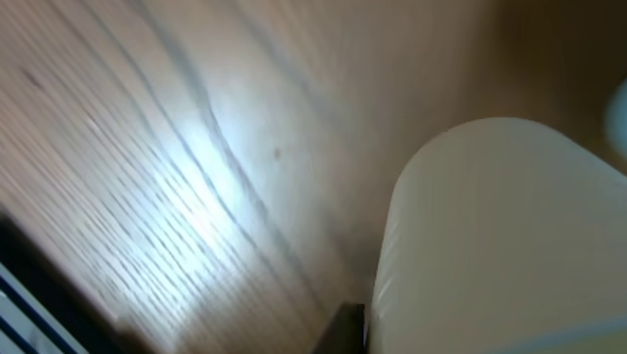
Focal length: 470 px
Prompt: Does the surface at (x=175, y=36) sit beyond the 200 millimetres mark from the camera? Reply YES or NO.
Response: YES

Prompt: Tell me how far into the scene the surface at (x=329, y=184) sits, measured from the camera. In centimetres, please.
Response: I'd say 28.8 centimetres.

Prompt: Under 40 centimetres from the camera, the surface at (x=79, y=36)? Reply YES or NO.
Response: YES

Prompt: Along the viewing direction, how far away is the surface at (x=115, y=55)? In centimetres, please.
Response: 27.6 centimetres.

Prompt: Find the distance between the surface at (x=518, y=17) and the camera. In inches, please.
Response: I'd estimate 9.9 inches.

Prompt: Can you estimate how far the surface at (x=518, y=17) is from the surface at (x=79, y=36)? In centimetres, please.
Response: About 25.0 centimetres.

